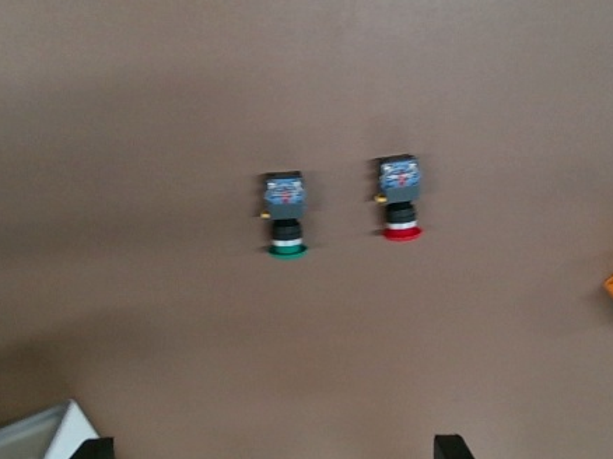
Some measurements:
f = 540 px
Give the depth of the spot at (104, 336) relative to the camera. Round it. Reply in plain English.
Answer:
I'd estimate 56 cm.
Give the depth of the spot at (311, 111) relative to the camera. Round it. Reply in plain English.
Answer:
I'd estimate 50 cm.
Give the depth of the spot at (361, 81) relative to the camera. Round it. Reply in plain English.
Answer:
I'd estimate 49 cm.
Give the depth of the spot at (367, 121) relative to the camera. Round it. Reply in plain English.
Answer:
I'd estimate 50 cm.
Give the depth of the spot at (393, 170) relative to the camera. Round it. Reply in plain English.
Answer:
I'd estimate 50 cm.
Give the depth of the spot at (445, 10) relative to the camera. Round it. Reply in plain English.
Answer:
I'd estimate 48 cm.
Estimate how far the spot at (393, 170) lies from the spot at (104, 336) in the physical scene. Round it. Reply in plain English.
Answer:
Around 34 cm, point to point.
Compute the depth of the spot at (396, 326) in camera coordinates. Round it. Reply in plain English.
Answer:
58 cm from the camera.
